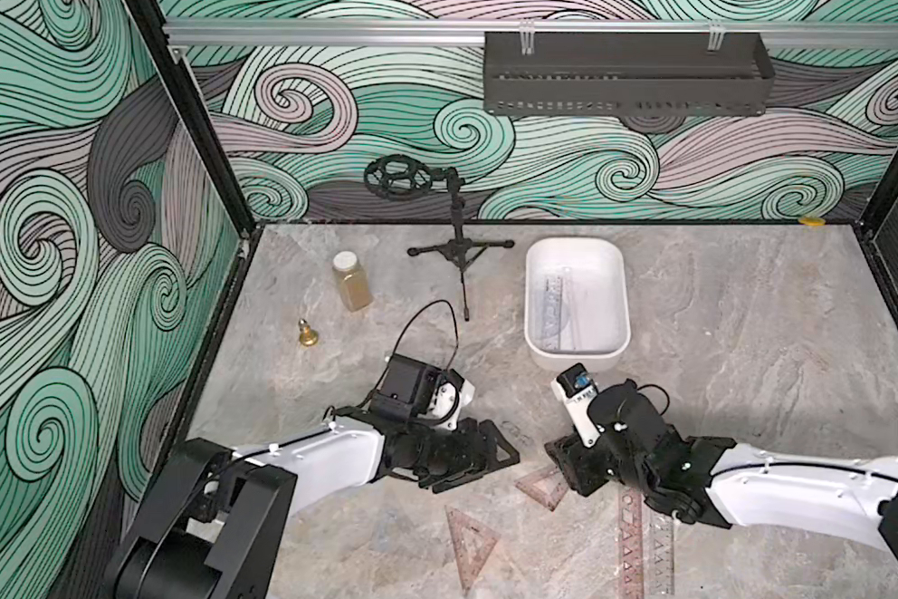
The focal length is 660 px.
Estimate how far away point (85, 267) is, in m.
0.84
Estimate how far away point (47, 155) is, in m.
0.77
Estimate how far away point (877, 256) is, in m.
1.26
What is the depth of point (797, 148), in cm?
116.2
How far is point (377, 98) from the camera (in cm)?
107.6
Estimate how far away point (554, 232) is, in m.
1.23
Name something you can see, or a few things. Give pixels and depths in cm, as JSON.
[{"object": "clear semicircle protractor", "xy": [554, 308], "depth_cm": 110.7}, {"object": "spice jar with white lid", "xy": [356, 294], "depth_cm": 108.7}, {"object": "pink set square", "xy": [473, 545], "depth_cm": 85.6}, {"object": "black tripod headphone stand", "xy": [402, 178], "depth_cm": 97.3}]
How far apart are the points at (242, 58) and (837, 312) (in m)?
1.05
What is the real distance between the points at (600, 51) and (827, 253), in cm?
57.5
